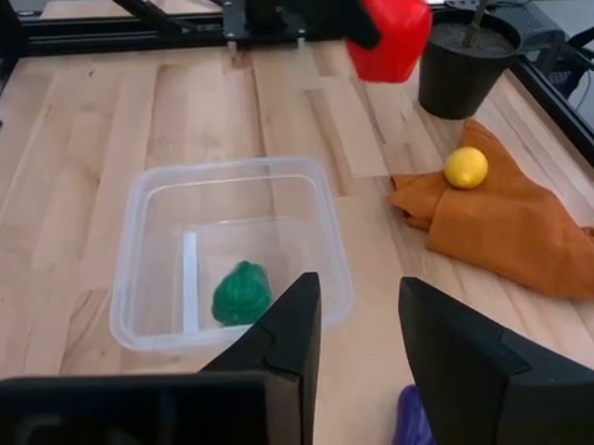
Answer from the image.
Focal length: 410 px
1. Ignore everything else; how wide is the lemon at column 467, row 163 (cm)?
Probably around 4.3 cm.
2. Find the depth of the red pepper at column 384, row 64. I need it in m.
0.257 m.
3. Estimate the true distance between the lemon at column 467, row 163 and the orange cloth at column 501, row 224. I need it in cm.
8.1 cm or so.
